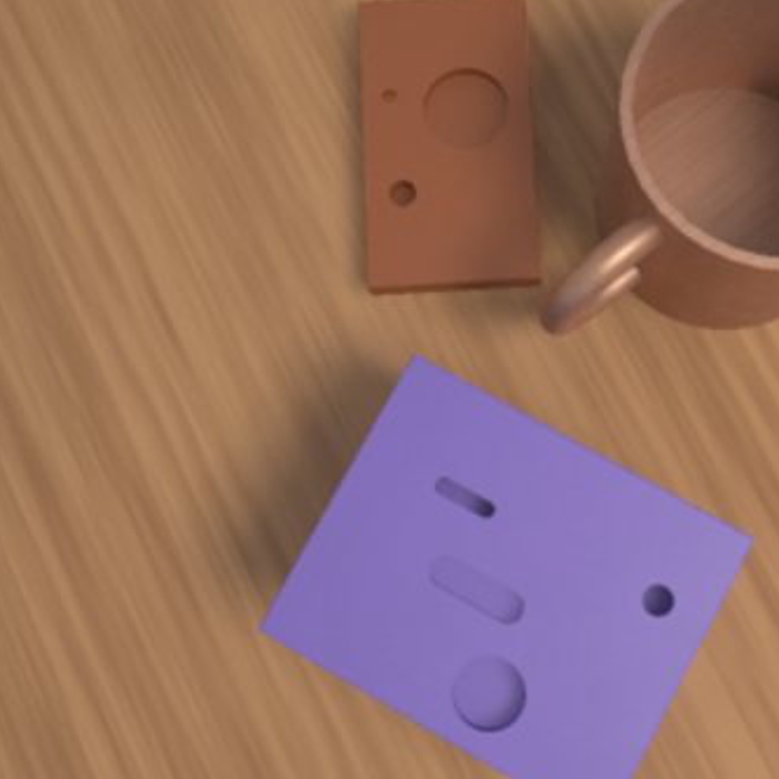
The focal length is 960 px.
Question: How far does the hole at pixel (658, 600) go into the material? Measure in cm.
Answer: 0.9 centimeters.

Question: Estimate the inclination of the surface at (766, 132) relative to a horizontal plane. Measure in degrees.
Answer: 0°.

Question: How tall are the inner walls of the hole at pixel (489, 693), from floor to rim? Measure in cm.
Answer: 0.6 centimeters.

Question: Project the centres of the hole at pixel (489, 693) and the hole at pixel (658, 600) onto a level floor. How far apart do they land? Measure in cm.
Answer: 5.0 centimeters.

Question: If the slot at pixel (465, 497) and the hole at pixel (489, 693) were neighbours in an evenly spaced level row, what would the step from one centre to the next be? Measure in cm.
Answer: 5.0 centimeters.

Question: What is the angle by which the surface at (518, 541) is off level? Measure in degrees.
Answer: 0°.

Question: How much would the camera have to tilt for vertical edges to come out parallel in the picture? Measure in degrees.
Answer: 80°.

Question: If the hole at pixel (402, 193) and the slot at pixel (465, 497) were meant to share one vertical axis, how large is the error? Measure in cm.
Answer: 10.3 centimeters.

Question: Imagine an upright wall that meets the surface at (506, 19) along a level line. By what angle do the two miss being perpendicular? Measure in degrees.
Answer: 0°.

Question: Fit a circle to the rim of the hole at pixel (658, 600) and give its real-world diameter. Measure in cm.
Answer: 0.8 centimeters.

